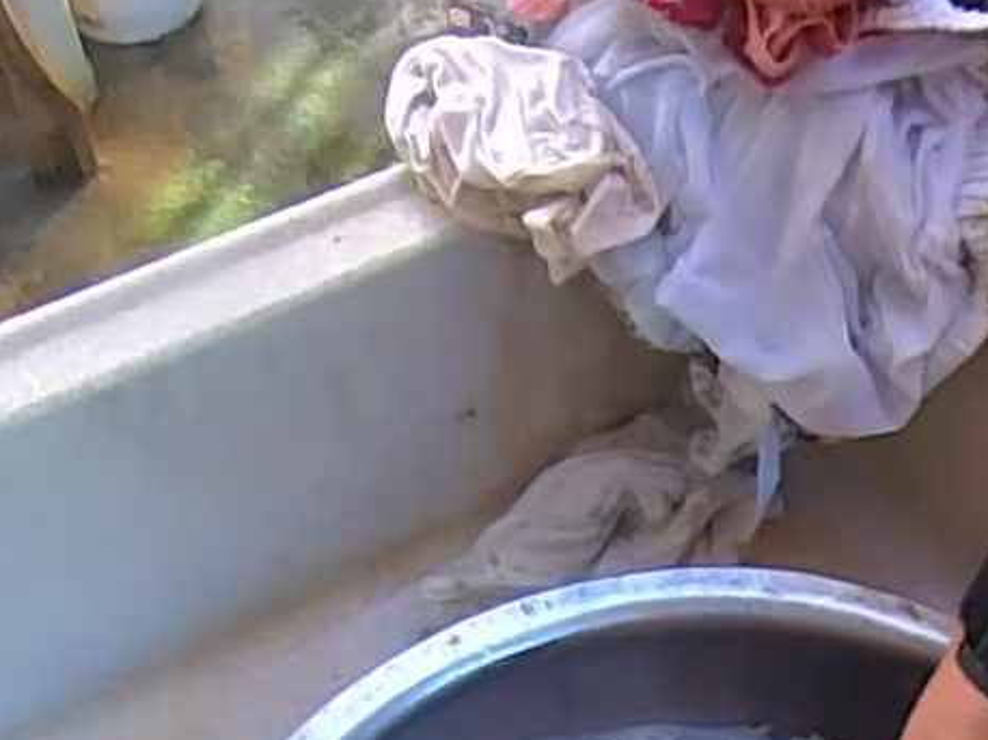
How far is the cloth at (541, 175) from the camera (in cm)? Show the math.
Endpoints: (427, 39), (588, 266)
Physical span ≈ 10.0 cm
Span in pixels = sqrt((588 - 427)^2 + (266 - 39)^2) = 278 px
Focal length ≈ 1250 px
Depth = focal length * physical span / span in pixels = 1250 * 10.0 / 278 = 45.0 cm
